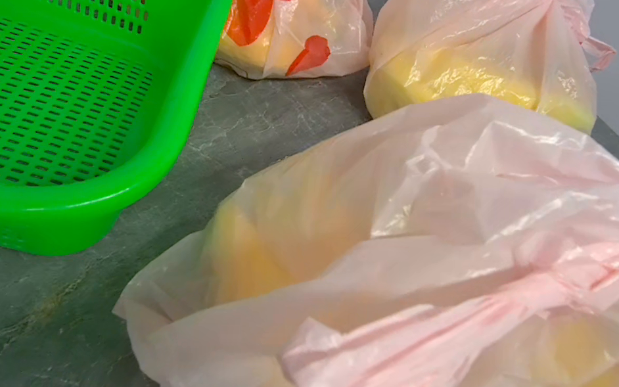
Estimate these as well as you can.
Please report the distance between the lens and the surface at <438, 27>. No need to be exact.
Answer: about 37 cm
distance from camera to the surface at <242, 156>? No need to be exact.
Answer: about 35 cm
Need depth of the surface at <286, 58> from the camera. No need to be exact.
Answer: about 38 cm
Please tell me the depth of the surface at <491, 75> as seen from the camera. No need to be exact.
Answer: about 36 cm
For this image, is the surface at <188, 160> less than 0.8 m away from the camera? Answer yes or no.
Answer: yes
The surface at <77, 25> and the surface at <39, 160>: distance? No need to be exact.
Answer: about 14 cm
